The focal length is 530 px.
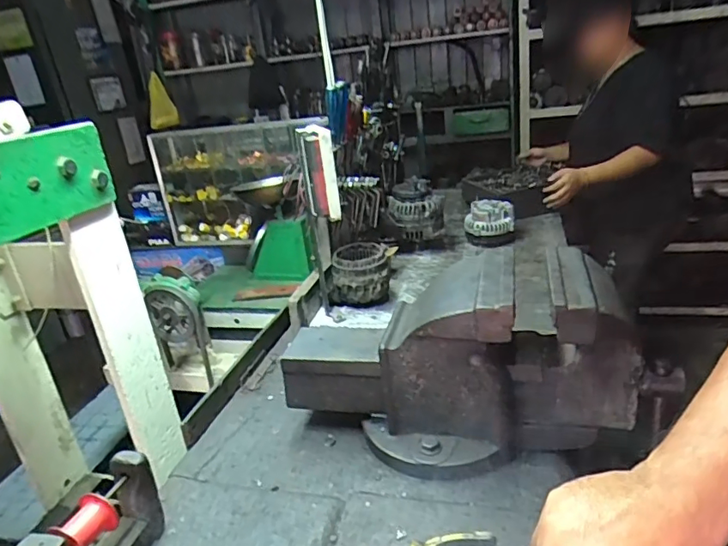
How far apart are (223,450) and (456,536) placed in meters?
0.423

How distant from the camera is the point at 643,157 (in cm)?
176.5

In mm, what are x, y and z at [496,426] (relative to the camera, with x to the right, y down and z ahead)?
(191, 221, 757)

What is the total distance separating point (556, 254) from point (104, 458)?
1.517 metres

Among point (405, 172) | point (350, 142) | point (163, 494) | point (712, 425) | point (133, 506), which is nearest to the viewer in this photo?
point (712, 425)

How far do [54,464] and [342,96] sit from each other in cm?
100.6

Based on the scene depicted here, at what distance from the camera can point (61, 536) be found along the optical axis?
0.549m

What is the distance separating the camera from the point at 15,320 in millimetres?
1014

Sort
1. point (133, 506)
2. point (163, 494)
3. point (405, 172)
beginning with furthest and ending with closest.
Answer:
point (405, 172) > point (163, 494) > point (133, 506)

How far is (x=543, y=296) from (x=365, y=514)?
0.698 meters

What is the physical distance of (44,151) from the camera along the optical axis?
717mm

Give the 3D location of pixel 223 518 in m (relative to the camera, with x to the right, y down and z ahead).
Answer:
(-0.197, 0.346, 0.738)

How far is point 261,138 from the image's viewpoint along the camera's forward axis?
1803 mm

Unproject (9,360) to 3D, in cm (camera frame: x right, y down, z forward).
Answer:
(-67.7, 16.8, 100.5)

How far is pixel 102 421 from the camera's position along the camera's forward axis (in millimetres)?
1690

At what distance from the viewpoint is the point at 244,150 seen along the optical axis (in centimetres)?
190.1

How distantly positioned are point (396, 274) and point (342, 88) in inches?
19.82

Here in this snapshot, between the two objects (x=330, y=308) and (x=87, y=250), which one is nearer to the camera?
(x=87, y=250)

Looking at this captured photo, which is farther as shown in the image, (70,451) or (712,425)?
(70,451)

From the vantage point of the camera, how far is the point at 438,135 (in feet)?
9.069

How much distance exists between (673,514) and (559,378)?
40.4 centimetres

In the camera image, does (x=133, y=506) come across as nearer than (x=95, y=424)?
Yes

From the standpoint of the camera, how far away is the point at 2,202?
2.173ft
